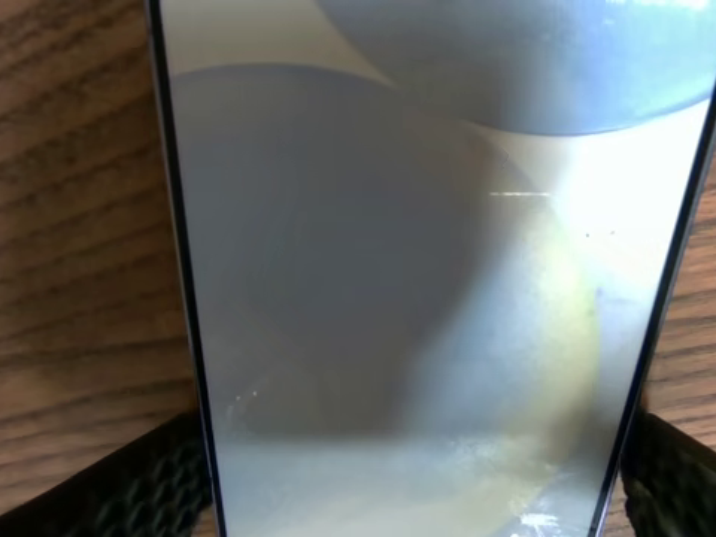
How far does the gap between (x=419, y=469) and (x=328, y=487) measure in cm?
1.7

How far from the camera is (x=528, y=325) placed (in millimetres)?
75

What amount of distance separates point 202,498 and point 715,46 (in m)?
0.114

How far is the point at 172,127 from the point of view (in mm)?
69

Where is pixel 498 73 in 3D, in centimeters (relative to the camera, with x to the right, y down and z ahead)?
(1.8, -2.5, 6.1)

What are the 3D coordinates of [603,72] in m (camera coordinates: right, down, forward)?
(0.032, -0.025, 0.060)

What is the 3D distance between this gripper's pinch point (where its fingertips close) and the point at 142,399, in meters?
0.051

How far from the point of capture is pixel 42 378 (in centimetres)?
10.0

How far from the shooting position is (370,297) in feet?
0.247

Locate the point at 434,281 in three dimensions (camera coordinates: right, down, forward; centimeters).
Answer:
(1.2, 0.2, 7.3)

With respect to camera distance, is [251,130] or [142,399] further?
[142,399]

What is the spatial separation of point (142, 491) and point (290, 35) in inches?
2.79

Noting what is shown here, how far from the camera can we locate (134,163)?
81mm

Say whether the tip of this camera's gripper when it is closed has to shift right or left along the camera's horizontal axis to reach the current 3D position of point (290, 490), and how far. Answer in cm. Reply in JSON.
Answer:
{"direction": "left", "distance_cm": 2.1}

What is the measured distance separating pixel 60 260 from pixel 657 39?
9.9cm

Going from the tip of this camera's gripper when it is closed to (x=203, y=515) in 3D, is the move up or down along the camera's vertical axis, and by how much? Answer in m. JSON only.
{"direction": "down", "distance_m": 0.019}

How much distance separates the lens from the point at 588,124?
2.46 inches

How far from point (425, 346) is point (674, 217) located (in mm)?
43

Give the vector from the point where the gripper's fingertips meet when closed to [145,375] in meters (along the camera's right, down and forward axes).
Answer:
(-0.049, -0.013, 0.002)

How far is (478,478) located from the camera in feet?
0.284

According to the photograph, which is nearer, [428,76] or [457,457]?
[428,76]

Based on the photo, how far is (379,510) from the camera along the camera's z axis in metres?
0.092

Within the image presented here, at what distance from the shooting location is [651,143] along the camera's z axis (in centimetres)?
6.3
